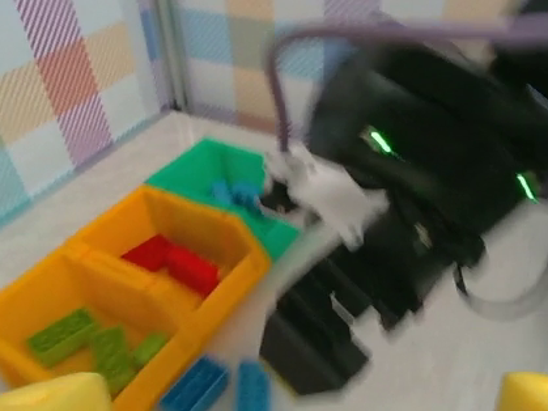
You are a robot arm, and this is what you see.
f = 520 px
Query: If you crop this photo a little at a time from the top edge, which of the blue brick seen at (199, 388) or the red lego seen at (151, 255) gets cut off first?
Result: The red lego
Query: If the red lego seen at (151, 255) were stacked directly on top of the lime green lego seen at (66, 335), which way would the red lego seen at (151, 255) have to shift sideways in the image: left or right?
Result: Left
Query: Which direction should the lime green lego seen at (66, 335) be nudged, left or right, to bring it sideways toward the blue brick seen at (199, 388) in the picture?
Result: Right
